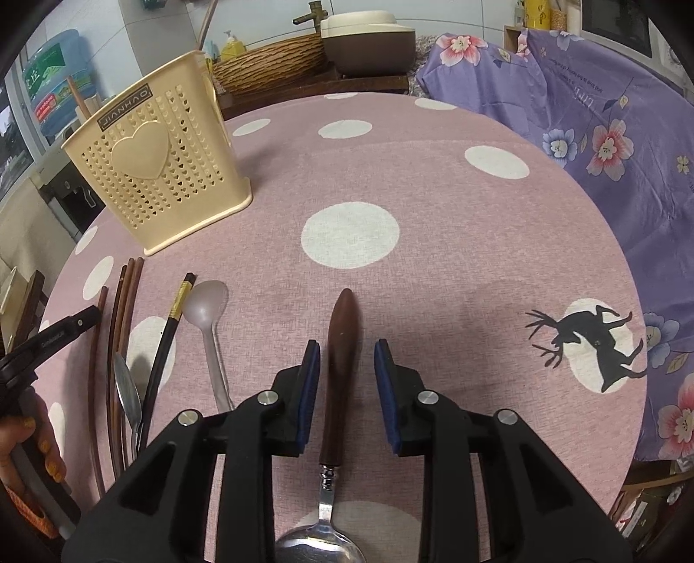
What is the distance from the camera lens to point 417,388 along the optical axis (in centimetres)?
7.8

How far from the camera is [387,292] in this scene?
6.17 inches

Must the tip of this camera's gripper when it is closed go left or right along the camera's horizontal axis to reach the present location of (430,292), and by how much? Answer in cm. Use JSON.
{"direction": "right", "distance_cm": 4.8}

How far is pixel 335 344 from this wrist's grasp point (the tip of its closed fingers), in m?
0.010

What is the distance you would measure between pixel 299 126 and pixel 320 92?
0.329m

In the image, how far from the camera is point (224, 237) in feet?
0.700

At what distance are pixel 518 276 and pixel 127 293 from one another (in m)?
0.327

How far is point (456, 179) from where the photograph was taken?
0.213 metres

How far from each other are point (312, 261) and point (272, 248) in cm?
3.7

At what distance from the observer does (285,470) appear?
4.10 inches

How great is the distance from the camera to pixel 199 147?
172mm

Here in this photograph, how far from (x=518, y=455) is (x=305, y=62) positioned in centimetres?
84.7

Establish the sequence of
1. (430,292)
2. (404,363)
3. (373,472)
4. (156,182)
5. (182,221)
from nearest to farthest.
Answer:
(373,472) → (404,363) → (430,292) → (156,182) → (182,221)

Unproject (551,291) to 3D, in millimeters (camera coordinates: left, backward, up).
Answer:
(-133, -136, -7)

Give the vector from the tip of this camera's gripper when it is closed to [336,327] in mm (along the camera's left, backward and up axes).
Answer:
(7, -14, 11)

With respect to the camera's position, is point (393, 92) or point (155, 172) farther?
point (393, 92)

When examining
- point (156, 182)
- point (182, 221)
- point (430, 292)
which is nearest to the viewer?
point (430, 292)

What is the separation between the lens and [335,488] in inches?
3.81

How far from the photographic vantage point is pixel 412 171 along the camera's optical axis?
8.94 inches

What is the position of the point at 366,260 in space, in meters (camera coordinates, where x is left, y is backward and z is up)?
(-0.013, -0.173, 0.013)

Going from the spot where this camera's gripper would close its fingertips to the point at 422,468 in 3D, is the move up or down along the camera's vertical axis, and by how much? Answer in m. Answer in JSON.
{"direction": "down", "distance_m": 0.051}

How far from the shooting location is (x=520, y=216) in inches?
6.97

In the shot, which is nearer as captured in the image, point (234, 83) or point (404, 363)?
point (404, 363)

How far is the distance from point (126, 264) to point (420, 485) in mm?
331

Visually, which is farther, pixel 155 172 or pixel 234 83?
pixel 234 83

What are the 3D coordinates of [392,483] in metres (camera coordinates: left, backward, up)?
(-0.021, -0.095, -0.093)

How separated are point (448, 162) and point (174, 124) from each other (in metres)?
0.247
